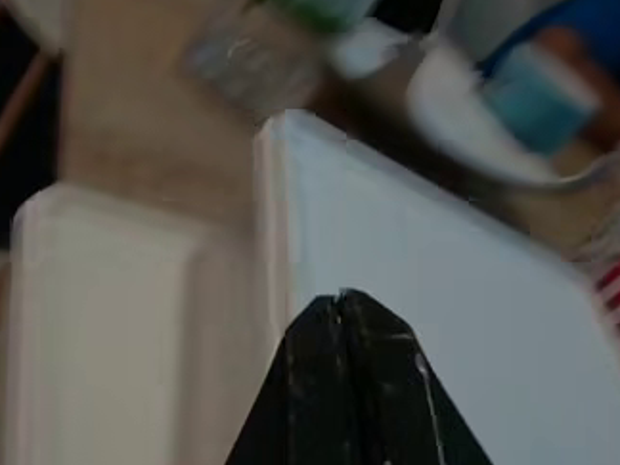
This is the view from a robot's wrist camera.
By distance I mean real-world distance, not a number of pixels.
**Question:** How far does pixel [310, 450] sit from pixel [353, 433]?
**Answer:** They're about 0.5 centimetres apart.

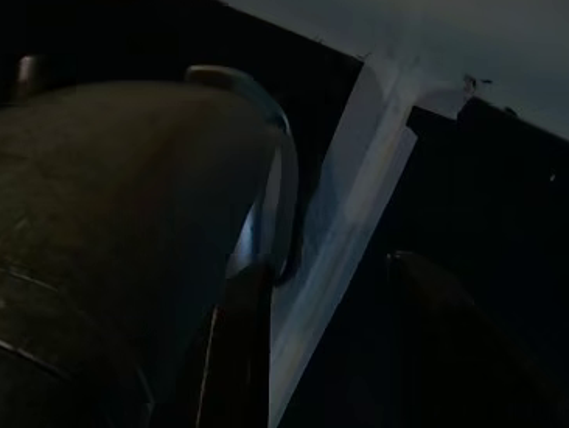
**Question:** How far does pixel [395, 148] sit from pixel [369, 78]?
**Answer:** They're about 7.4 centimetres apart.

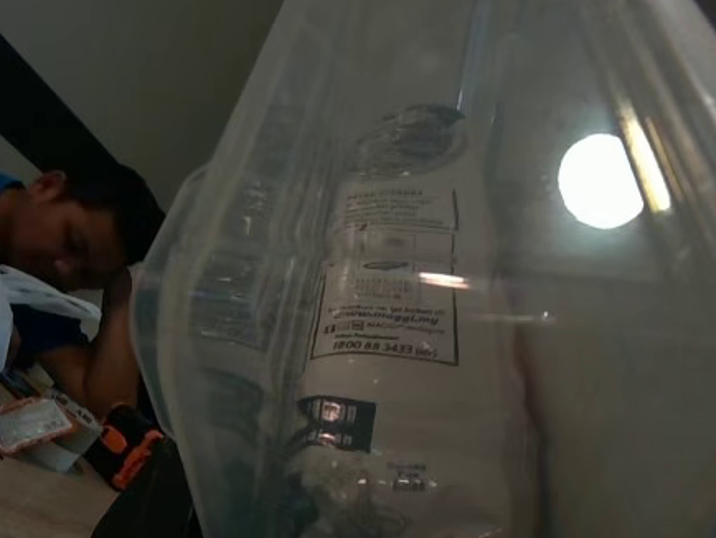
**Question:** How far does pixel [170, 528] sit from pixel [198, 517]?
**Answer:** They're about 0.4 centimetres apart.

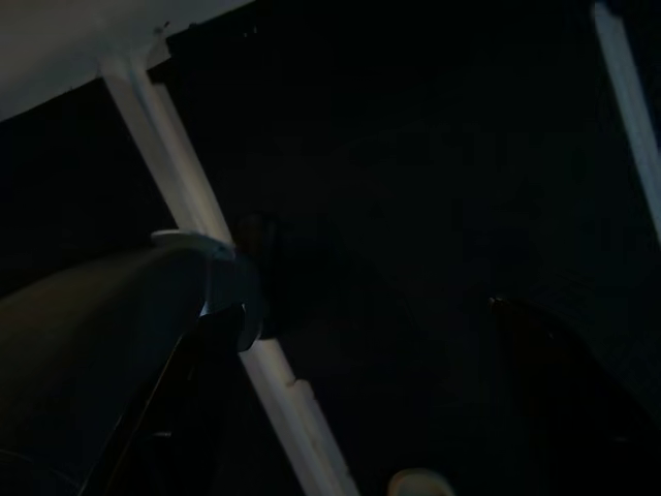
**Question:** How far does pixel [391, 197] sit from pixel [354, 155]?
**Answer:** They're about 8.2 centimetres apart.

